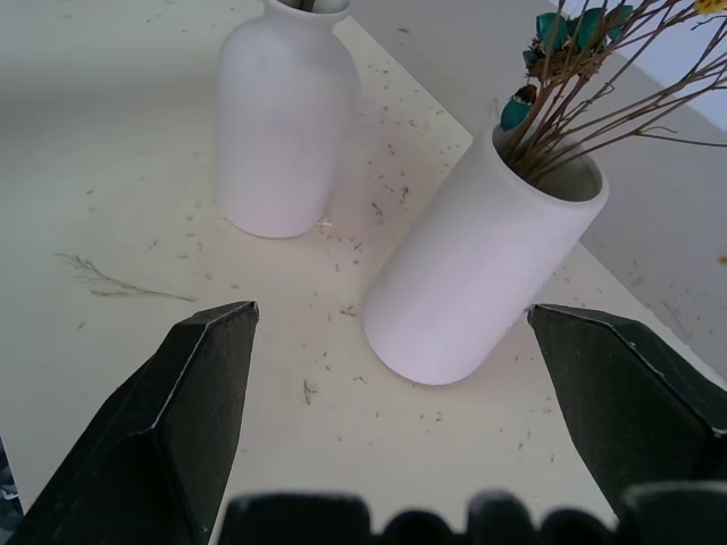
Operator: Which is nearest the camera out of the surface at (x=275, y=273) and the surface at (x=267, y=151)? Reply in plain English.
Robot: Weighing the surface at (x=275, y=273) against the surface at (x=267, y=151) for camera distance, the nearer is the surface at (x=267, y=151).
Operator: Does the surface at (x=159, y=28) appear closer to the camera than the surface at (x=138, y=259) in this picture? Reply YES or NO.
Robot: NO
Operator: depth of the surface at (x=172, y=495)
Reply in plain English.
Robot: As far as I can tell, the surface at (x=172, y=495) is 2.5 in from the camera.
